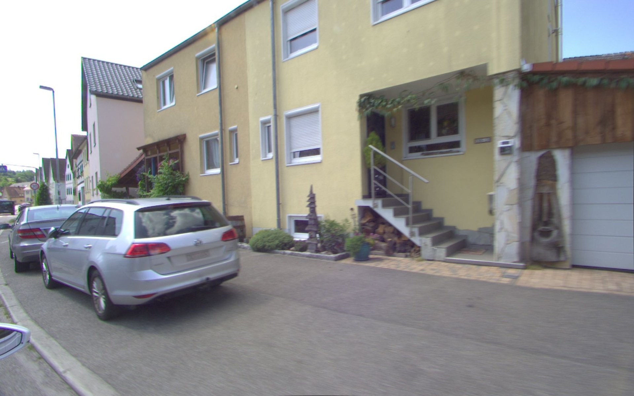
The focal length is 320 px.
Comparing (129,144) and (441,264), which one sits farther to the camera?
(129,144)

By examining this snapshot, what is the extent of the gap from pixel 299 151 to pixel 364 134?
6.55 ft

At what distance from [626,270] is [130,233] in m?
7.20

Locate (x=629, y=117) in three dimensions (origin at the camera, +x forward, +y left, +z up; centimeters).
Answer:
(483, -465, 123)

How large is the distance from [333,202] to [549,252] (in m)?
4.38

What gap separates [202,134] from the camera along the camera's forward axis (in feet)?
37.4

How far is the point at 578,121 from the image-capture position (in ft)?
17.1

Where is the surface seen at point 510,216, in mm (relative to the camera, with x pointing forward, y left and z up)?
(5607, -3349, -210)

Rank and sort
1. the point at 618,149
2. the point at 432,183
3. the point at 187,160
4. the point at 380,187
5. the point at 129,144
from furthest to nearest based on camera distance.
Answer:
the point at 129,144, the point at 187,160, the point at 432,183, the point at 380,187, the point at 618,149

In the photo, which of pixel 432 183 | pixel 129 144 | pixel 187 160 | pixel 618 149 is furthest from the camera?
pixel 129 144

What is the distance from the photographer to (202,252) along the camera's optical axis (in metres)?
4.11

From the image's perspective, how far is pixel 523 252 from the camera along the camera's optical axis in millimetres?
5764

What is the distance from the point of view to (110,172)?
58.2 feet

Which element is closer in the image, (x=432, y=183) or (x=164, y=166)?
(x=432, y=183)

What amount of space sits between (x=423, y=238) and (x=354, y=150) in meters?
2.43

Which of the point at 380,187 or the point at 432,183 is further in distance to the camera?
the point at 432,183

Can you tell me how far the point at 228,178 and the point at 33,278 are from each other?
17.7 feet

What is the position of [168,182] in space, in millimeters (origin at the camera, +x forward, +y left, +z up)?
(11867, 5438, 745)

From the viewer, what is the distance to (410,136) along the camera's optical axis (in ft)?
27.1

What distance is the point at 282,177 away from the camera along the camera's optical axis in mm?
9005

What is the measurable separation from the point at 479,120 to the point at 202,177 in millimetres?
8817

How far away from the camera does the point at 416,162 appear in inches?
315

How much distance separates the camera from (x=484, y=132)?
703cm
